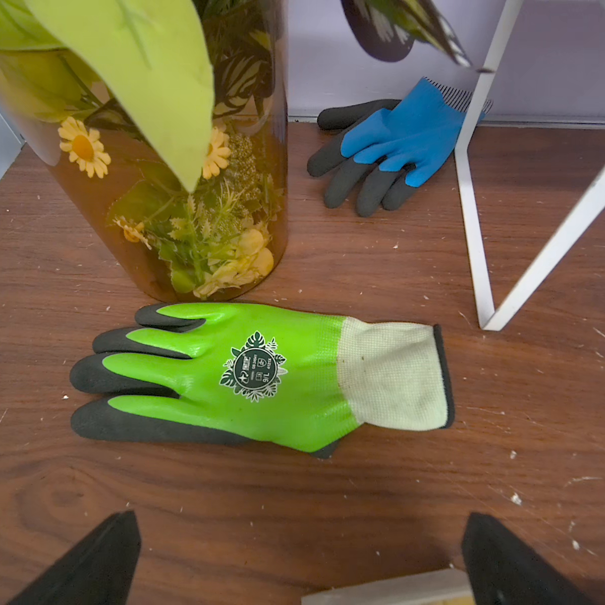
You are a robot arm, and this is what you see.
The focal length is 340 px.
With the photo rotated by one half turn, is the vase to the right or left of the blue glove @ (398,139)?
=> right
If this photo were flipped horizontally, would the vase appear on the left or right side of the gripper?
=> right
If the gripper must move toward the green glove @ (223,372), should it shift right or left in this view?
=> left
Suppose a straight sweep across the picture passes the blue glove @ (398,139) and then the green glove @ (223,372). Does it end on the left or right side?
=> left
